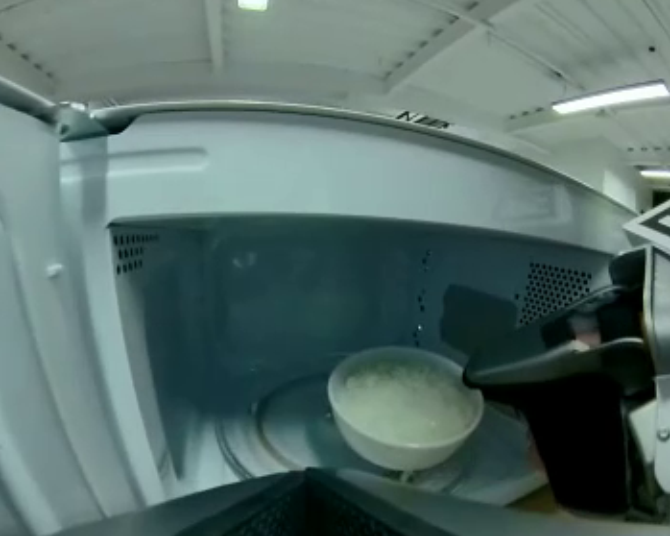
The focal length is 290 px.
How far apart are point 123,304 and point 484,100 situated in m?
4.682

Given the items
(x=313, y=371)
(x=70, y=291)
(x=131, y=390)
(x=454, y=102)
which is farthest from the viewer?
(x=454, y=102)

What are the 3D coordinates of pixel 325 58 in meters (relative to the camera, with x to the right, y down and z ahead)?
(-0.060, -2.331, 3.000)

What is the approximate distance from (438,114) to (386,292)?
13.490ft

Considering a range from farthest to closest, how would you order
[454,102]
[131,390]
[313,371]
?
[454,102], [313,371], [131,390]

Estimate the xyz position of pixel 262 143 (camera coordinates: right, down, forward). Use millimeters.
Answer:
(-22, -39, 88)

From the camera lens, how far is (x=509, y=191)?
0.392ft

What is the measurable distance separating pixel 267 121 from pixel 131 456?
0.131 meters

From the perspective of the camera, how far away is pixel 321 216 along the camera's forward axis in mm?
98

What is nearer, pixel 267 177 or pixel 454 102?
pixel 267 177

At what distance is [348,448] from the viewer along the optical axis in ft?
0.707

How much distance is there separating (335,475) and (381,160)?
0.111 meters

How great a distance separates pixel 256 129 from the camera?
8.6 cm

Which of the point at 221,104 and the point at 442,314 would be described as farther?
the point at 442,314

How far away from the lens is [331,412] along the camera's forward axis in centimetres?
26.5

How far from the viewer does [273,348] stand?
365 mm

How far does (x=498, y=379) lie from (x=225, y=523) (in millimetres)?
162

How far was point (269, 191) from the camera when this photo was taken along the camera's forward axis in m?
0.091

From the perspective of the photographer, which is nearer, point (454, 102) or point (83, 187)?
point (83, 187)

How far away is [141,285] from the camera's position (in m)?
0.107

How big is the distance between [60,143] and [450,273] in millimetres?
364

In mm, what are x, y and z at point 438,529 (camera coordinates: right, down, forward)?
(28, 62, 52)

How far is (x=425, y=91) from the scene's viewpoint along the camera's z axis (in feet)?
11.683
